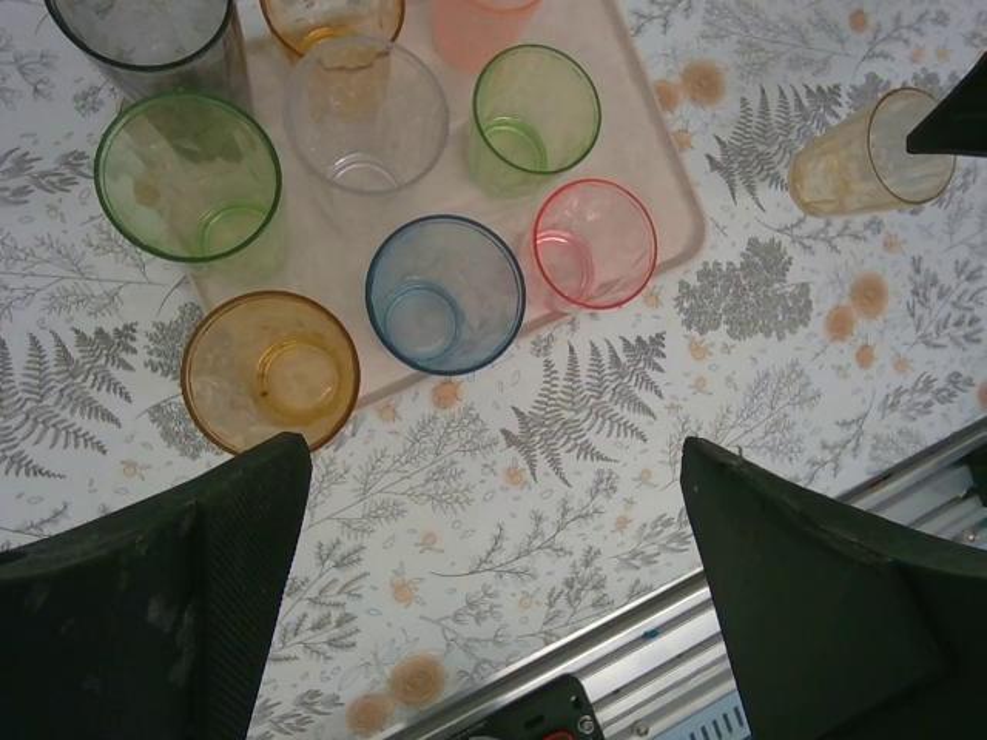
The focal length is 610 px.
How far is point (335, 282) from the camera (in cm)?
43.5
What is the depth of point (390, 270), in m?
0.347
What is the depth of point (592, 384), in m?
0.476
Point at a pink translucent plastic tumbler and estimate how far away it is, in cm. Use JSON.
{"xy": [591, 250], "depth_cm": 45.8}
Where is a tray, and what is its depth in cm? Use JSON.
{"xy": [636, 153], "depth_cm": 48.7}
